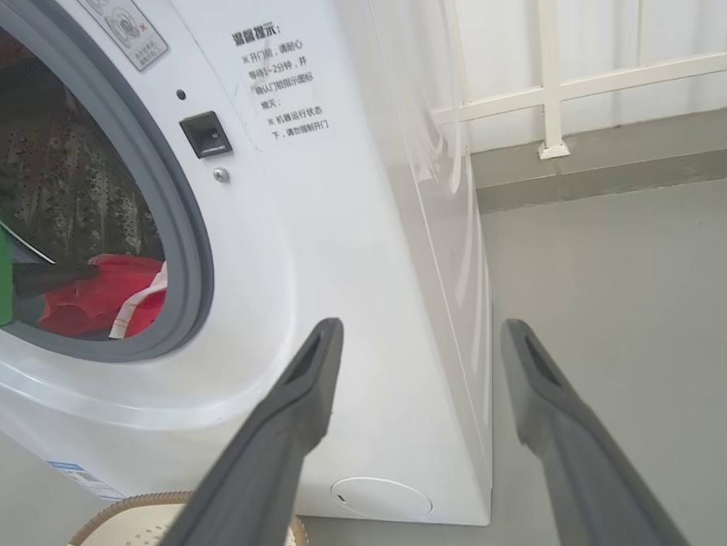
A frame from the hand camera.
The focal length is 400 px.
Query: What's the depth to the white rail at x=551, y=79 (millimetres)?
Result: 751 millimetres
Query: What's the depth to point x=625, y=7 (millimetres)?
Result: 682 millimetres
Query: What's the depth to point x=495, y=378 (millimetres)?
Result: 531 millimetres
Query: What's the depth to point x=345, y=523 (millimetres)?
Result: 453 millimetres
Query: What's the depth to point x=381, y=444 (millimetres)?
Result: 324 millimetres
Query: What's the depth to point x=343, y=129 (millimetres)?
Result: 172 millimetres
